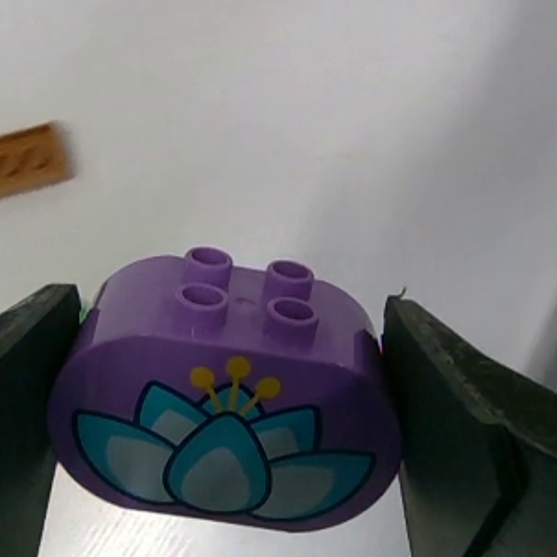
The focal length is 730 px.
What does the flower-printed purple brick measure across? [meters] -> 0.054 m
